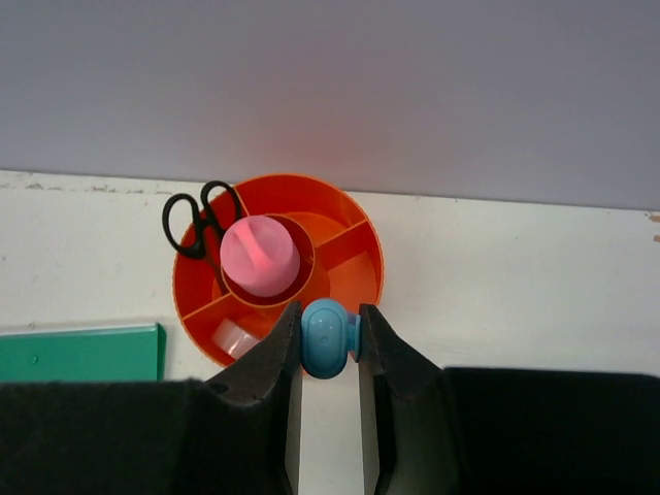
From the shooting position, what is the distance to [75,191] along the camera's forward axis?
0.421m

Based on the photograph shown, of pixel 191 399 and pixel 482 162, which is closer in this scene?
pixel 191 399

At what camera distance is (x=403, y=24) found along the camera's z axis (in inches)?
8.55

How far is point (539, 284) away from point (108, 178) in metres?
0.437

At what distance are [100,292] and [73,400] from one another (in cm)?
40.7

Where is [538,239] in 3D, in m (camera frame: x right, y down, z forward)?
(0.186, -0.010, 0.369)

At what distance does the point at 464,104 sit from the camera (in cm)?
26.9

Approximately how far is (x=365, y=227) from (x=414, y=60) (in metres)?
0.113

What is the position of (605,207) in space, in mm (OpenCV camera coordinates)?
(253, -40, 375)

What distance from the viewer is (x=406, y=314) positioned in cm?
35.8

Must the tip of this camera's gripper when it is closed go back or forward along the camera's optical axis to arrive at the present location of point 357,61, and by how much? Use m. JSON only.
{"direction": "forward", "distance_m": 0.096}

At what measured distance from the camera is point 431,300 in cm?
36.0

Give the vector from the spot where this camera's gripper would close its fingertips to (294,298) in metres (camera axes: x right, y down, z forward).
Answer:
(-0.023, 0.006, 0.101)

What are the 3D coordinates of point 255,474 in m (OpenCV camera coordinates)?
(-0.013, 0.036, 0.064)

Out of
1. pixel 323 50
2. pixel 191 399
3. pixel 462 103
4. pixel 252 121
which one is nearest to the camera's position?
pixel 191 399

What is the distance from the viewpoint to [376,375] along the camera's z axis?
0.089m

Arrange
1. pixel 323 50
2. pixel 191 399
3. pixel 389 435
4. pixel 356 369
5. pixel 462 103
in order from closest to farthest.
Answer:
pixel 191 399, pixel 389 435, pixel 323 50, pixel 462 103, pixel 356 369

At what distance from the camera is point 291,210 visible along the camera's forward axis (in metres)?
0.354

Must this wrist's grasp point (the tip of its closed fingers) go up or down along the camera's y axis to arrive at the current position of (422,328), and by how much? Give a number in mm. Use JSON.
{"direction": "down", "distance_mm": 45}

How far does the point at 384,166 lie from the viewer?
1.151ft

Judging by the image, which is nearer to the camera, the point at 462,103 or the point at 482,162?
the point at 462,103

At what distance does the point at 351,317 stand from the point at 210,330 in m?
0.182

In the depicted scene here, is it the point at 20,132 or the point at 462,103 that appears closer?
the point at 462,103

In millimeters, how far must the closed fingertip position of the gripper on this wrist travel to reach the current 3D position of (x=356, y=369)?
214

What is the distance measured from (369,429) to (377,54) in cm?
20.9

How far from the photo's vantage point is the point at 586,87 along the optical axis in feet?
0.798

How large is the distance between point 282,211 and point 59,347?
0.774 feet
